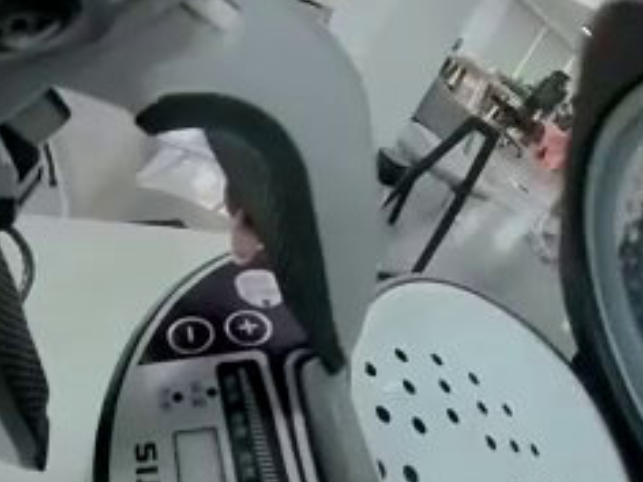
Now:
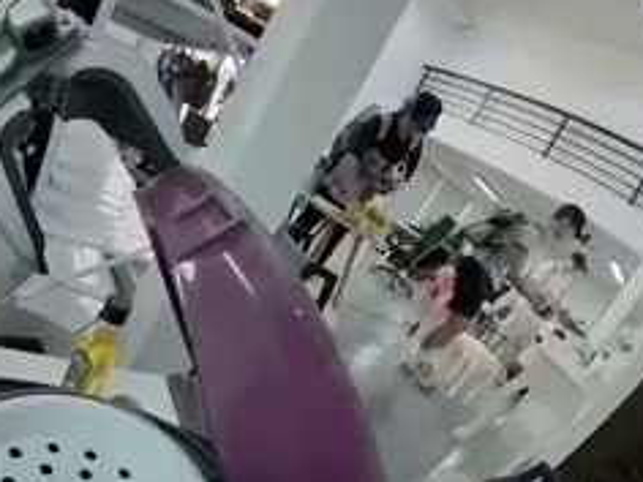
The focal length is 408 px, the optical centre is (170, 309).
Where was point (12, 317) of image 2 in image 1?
[143, 198]
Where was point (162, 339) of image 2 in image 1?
hidden
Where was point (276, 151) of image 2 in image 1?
out of view
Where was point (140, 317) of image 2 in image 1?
hidden
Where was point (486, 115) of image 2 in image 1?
out of view
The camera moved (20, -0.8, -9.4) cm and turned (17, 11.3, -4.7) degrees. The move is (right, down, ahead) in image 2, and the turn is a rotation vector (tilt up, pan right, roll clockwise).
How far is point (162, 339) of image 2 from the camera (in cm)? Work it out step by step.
Same point in image 1: hidden, so can't triangulate
Estimated depth ≈ 145.0 cm
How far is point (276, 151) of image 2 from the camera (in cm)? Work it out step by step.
Same point in image 1: out of view, so can't triangulate
Estimated depth ≈ 107.8 cm
